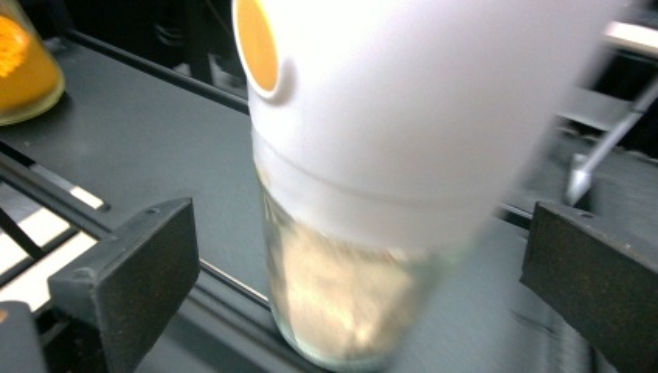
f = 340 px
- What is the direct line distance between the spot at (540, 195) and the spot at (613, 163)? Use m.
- 0.55 meters
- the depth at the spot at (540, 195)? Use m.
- 1.53 meters
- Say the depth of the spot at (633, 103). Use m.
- 1.55 meters
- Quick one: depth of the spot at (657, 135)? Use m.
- 1.72 meters
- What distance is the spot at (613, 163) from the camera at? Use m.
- 1.72 meters
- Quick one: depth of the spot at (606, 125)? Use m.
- 1.66 meters
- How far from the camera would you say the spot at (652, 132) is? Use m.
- 1.73 meters
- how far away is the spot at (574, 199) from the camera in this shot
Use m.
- 1.53 meters
